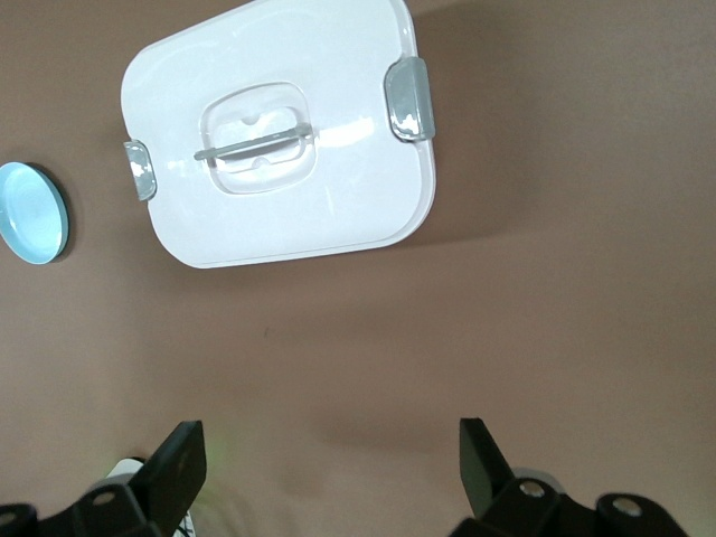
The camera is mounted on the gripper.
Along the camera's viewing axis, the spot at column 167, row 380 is 78.3 centimeters out.
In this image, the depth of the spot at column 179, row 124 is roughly 44.7 centimeters.
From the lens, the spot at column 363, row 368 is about 62.3 centimeters away.
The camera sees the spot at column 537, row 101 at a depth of 46.0 centimeters.
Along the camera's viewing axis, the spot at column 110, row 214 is 73.2 centimeters out.
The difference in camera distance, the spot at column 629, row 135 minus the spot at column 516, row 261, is -7.1 centimeters.
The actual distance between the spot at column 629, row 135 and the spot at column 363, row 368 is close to 43.1 centimeters.
